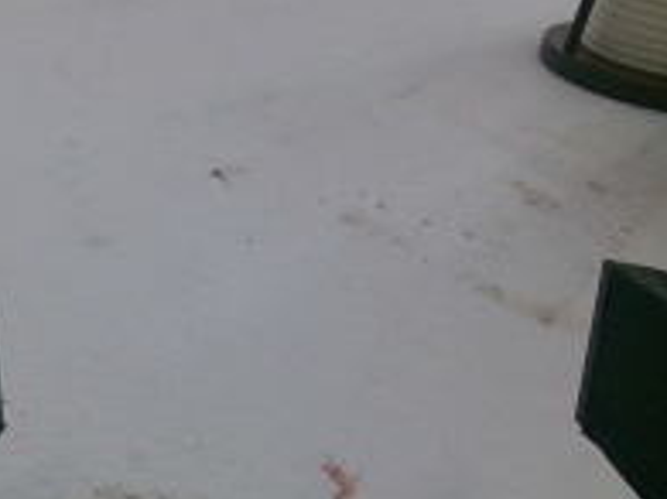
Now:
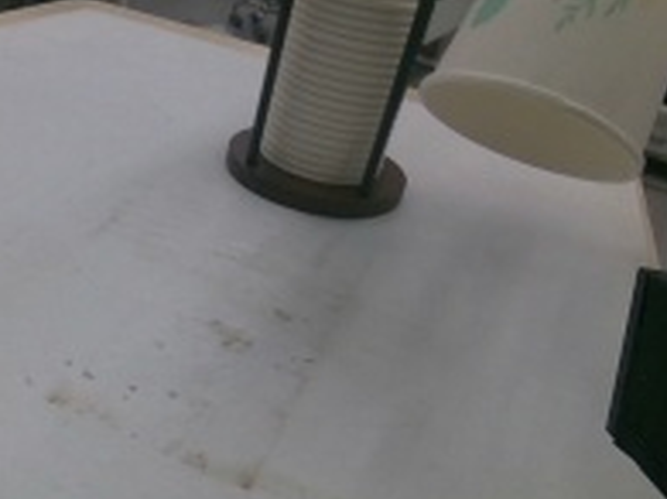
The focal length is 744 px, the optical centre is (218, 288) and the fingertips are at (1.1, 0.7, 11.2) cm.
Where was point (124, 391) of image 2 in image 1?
[418, 224]
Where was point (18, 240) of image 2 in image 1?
[317, 96]
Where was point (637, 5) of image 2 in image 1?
out of view
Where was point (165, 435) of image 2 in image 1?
[459, 266]
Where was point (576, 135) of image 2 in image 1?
out of view
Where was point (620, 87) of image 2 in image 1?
out of view
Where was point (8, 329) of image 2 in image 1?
[305, 160]
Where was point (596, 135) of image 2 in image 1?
out of view
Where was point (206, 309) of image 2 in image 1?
[510, 171]
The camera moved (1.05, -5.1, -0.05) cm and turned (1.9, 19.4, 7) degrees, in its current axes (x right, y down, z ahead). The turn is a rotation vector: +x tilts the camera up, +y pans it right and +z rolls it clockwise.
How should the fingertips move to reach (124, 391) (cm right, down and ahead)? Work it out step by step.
Same point in image 1: (418, 224)
Lens distortion: small
Without the rotation = (418, 224) rotated by (-1.9, -19.4, -7) degrees = (154, 243)
Disparity in y = 243 - 391 = -148 px
Pixels from centre = 243 - 288 = -45 px
Depth = (focal length * move down - pixels from centre * move ahead) / disparity = (744 * (-5.1) - (-45) * (-0.05)) / (-148) = (-3794.4 - 2.25) / (-148) = -3796.65 / (-148) = 25.7 cm
Right of the camera = (x - centre x) * depth / focal length = (124 - 218) * 25.7 / 744 = -3.2 cm
Down from the camera = (y - centre y) * depth / focal length = (391 - 288) * 25.7 / 744 = 3.6 cm
From the fingertips = (right, down, depth) - fingertips = (-3.2, 3.6, 25.7) - (1.1, 0.7, 11.2) = (-4.3, 2.9, 14.5) cm
Would closing now pinch that exact spot? no
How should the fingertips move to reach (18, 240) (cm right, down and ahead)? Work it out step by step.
Same point in image 1: (317, 96)
Lens distortion: small
Without the rotation = (317, 96) rotated by (-1.9, -19.4, -7) degrees = (40, 124)
Disparity in y = 124 - 240 = -116 px
Pixels from centre = 124 - 288 = -164 px
Depth = (focal length * move down - pixels from centre * move ahead) / disparity = (744 * (-5.1) - (-164) * (-0.05)) / (-116) = (-3794.4 - 8.2) / (-116) = -3802.6 / (-116) = 32.8 cm
Right of the camera = (x - centre x) * depth / focal length = (18 - 218) * 32.8 / 744 = -8.8 cm
Down from the camera = (y - centre y) * depth / focal length = (240 - 288) * 32.8 / 744 = -2.1 cm
From the fingertips = (right, down, depth) - fingertips = (-8.8, -2.1, 32.8) - (1.1, 0.7, 11.2) = (-9.9, -2.8, 21.6) cm
Would closing now pinch that exact spot? no
